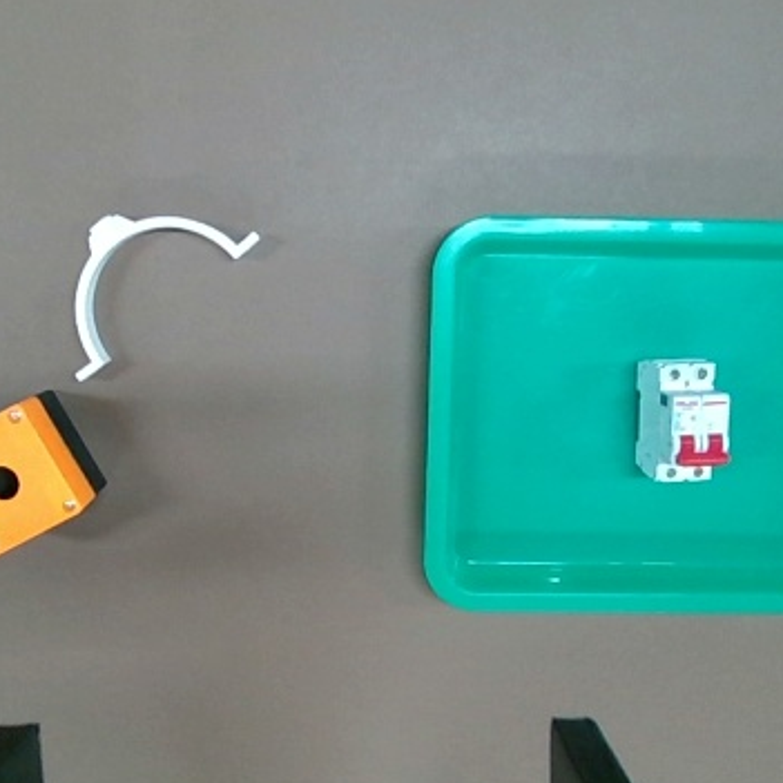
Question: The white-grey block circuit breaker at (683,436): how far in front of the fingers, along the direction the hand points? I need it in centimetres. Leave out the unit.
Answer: 36

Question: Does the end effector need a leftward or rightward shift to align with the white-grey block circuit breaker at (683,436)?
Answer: right

